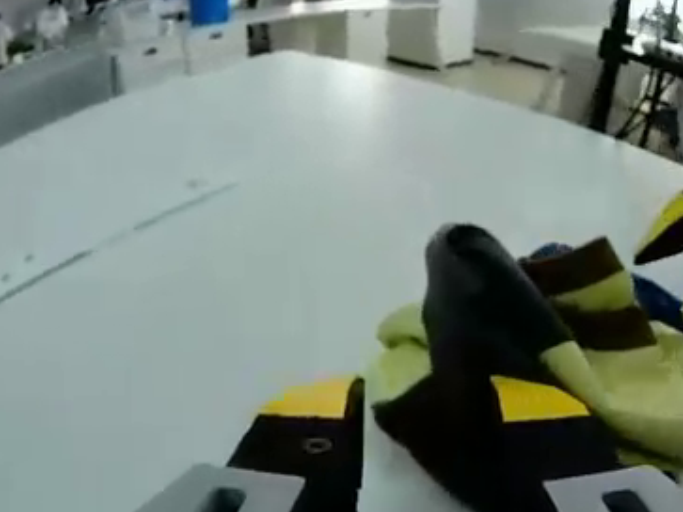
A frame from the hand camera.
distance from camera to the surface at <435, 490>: 16 centimeters
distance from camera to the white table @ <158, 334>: 24 centimeters
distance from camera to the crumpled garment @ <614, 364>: 13 centimeters
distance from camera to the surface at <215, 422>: 19 centimeters
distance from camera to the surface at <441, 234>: 14 centimeters
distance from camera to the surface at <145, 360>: 23 centimeters
